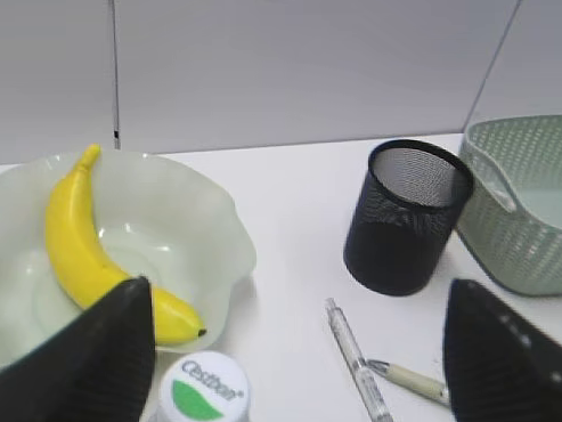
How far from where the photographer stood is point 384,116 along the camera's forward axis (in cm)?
60.8

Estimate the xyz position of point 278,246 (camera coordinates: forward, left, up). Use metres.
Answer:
(0.478, 0.002, -0.030)

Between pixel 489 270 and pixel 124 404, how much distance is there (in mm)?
427

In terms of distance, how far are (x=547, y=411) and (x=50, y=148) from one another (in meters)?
0.504

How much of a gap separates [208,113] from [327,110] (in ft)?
0.415

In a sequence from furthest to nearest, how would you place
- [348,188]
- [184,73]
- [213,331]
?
[348,188] > [184,73] > [213,331]

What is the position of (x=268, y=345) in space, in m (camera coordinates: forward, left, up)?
(0.407, 0.009, -0.094)

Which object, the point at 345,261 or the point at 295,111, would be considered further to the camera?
the point at 295,111

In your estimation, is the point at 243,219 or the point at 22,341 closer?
the point at 22,341

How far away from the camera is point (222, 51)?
1.619 feet

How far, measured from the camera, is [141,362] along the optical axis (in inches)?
4.47

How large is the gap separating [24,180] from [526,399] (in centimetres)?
41.5

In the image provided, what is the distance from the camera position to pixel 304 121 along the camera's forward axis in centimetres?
57.8

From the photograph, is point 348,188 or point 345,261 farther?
point 348,188

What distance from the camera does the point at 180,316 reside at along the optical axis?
359mm

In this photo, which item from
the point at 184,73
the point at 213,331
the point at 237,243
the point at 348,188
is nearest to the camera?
the point at 213,331

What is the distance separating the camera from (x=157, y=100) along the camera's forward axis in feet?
1.672

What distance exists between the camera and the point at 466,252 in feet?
1.647

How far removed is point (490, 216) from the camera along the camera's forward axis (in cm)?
45.5

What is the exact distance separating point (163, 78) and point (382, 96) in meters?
0.231

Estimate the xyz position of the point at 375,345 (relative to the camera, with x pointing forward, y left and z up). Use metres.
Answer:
(0.418, -0.069, -0.097)

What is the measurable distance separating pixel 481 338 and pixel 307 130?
49.9cm

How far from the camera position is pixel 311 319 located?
1.402 feet
